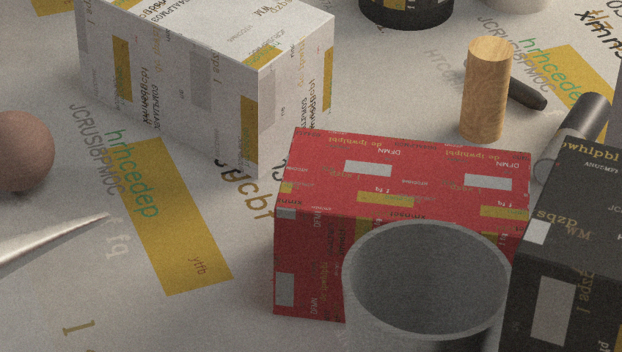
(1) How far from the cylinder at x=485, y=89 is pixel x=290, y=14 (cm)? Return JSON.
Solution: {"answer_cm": 11.4}
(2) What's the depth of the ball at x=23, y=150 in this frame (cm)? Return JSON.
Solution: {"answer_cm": 68.6}
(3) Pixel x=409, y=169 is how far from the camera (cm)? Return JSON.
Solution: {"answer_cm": 62.6}
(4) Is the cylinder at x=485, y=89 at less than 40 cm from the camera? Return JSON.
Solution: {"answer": false}
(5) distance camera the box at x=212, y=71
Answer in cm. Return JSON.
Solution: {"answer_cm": 70.0}
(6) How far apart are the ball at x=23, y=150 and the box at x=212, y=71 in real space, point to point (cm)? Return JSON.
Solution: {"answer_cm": 10.5}
